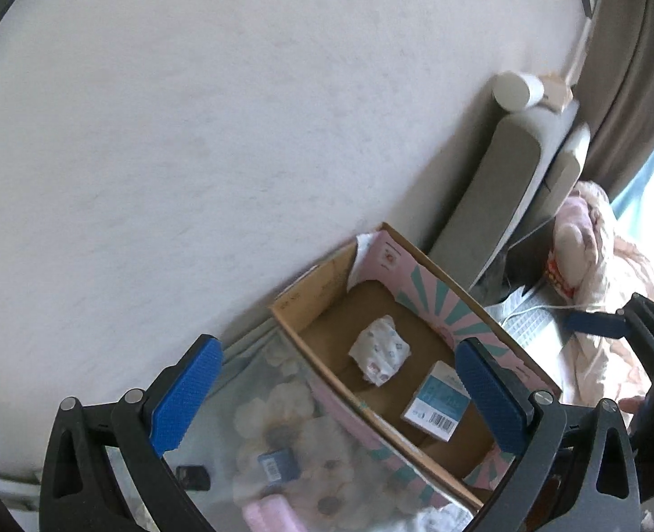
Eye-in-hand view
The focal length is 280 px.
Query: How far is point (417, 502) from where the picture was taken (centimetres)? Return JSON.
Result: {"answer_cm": 27.0}
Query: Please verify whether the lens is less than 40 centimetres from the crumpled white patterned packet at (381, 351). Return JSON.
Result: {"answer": true}
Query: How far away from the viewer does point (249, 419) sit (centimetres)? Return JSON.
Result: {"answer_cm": 33.8}
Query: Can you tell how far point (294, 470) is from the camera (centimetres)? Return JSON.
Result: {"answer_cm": 30.2}
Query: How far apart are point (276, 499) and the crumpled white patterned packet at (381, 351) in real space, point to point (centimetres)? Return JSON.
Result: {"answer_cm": 26.2}
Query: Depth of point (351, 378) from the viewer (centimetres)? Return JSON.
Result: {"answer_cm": 35.6}
